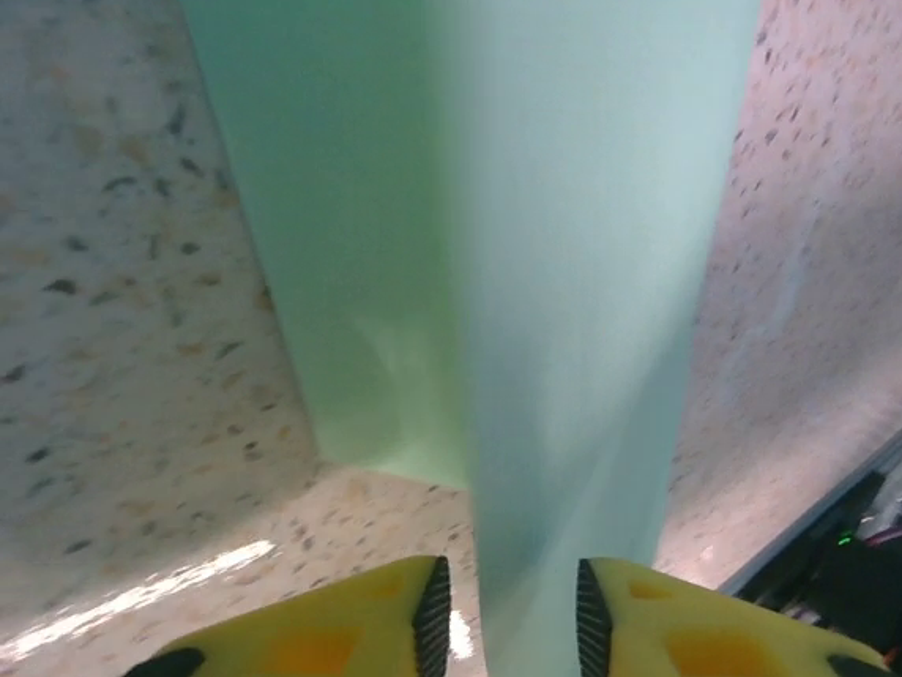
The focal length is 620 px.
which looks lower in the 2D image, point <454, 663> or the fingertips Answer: Point <454, 663>.
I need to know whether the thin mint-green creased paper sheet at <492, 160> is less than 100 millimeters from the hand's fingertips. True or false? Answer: True.
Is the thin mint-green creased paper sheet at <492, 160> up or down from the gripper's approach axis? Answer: Up.
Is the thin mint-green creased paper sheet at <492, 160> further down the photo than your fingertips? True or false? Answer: False.
